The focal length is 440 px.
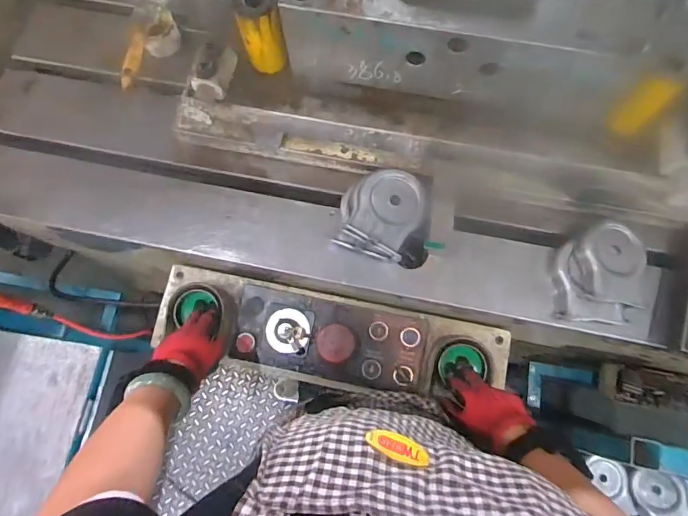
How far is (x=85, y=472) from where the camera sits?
1.277 feet

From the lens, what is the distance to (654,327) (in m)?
0.625

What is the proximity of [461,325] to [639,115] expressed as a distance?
0.367 metres

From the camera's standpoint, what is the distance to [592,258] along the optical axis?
62.2 cm

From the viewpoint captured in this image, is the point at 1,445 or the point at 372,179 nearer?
the point at 372,179

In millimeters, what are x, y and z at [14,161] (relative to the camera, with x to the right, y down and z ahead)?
(-516, -151, 694)

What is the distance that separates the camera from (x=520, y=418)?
525mm

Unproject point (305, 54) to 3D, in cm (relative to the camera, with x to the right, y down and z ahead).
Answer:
(-4.5, -24.1, 52.5)

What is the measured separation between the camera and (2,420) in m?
0.980

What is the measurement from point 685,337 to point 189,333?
0.661 m

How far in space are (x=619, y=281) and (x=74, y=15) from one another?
1.023 m

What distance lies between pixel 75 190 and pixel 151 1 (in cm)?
33.3

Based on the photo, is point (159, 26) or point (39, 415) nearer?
point (159, 26)

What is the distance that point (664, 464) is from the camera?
876 millimetres

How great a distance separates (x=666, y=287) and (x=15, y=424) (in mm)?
1287

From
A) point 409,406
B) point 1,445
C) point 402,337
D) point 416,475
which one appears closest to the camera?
point 416,475

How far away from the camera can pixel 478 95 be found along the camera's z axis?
1.791 ft

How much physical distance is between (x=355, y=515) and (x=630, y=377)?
0.877 metres

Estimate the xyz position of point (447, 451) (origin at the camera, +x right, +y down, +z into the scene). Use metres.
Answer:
(0.077, 0.144, 0.329)

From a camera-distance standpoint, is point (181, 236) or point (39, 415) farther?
point (39, 415)

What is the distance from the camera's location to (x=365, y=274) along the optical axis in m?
0.718

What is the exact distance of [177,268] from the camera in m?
0.738

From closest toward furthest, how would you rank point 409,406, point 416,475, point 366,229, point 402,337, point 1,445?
point 416,475 → point 409,406 → point 366,229 → point 402,337 → point 1,445
